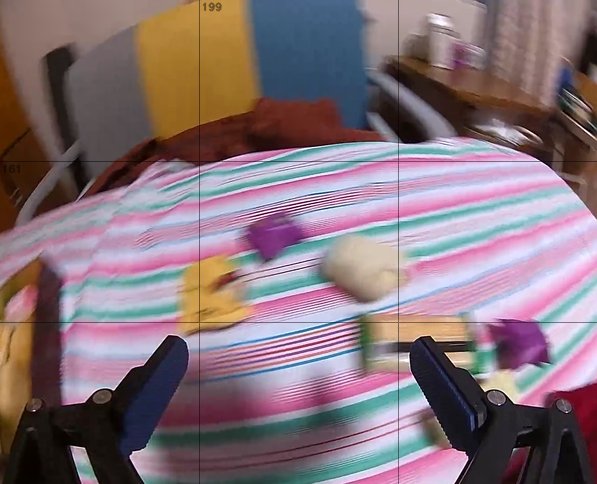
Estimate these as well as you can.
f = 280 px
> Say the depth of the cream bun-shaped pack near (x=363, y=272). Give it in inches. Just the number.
9.6
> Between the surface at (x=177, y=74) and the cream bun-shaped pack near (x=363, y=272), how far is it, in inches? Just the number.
35.8
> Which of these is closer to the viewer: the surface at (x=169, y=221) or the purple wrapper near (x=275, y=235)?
purple wrapper near (x=275, y=235)
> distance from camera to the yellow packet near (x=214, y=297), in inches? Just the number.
9.3
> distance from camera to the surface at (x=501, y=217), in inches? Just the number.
12.6
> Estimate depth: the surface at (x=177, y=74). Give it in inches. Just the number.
29.5
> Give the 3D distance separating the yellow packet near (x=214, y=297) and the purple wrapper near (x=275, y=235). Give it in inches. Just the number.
3.8
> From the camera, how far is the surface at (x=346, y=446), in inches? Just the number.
6.7
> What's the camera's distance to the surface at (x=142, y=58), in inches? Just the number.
27.4
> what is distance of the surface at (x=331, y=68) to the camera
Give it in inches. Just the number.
31.4
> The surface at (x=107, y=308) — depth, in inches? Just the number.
10.5
